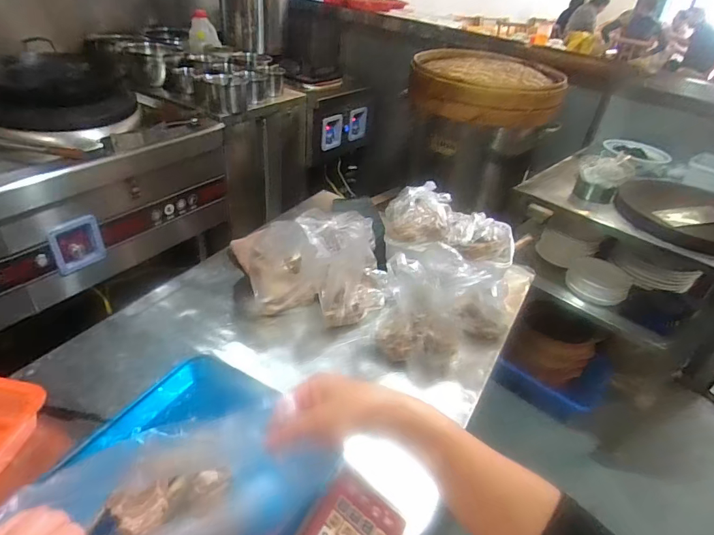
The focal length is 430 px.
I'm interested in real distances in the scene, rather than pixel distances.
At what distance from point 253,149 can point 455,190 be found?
905 millimetres

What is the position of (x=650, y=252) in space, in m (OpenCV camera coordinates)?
(0.966, -0.048, 1.422)

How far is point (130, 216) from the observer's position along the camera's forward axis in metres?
1.46

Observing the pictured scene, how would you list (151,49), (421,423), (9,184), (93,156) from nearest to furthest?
1. (421,423)
2. (9,184)
3. (93,156)
4. (151,49)

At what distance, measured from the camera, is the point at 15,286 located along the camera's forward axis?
1.24 meters

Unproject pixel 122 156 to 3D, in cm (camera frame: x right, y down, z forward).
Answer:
(-71.6, -33.7, 131.7)

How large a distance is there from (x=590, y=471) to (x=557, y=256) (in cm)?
101.9

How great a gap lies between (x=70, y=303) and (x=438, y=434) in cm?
152.2

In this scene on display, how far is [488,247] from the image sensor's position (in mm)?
844

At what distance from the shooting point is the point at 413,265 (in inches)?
28.24

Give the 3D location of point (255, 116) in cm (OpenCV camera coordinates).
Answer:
(-42.5, -63.2, 180.6)

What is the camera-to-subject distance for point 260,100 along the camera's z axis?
185.4 centimetres

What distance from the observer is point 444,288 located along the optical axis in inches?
26.70

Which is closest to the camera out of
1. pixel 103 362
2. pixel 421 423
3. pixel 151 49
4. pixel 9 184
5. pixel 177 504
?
pixel 421 423

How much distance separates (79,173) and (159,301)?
0.72 meters

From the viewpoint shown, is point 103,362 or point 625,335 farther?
point 625,335

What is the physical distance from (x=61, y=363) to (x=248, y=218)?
4.988ft

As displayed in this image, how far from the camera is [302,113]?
204.2cm

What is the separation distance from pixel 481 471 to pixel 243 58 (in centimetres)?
213.5

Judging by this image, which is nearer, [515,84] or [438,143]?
[515,84]

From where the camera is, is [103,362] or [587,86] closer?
[103,362]

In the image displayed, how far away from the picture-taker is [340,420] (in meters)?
0.35

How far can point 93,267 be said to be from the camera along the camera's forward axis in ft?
4.83
